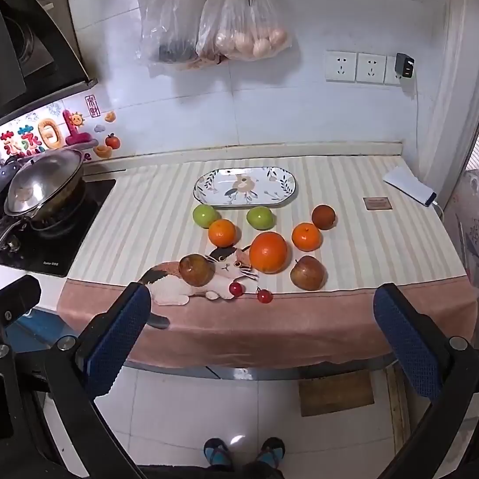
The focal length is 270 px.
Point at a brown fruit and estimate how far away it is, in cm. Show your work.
Pixel: (308, 274)
Opposite edges: (300, 288), (318, 261)
Size in pixels = √((318 − 300)² + (288 − 261)²) = 32 px
True size ≈ 6.3 cm
Depth = focal length × true size ÷ size in pixels = 270 × 6.3 ÷ 32 = 53.2 cm
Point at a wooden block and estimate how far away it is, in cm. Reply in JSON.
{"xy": [346, 391], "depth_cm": 80.5}
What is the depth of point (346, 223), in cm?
64.1
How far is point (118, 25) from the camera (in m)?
0.552
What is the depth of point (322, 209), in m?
0.620
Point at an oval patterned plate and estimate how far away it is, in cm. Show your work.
Pixel: (237, 185)
Opposite edges: (193, 188), (295, 186)
Size in pixels = √((295 − 193)² + (188 − 186)²) = 102 px
True size ≈ 28.4 cm
Depth = focal length × true size ÷ size in pixels = 270 × 28.4 ÷ 102 = 75.2 cm
